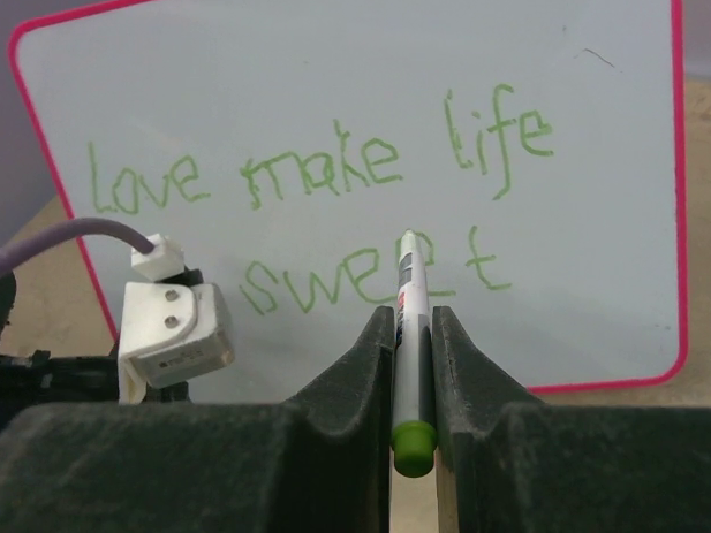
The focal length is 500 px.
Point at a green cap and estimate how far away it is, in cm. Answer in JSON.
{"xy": [413, 435], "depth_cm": 9.7}
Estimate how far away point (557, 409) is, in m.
0.035
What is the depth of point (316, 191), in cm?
32.6
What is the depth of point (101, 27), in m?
0.312
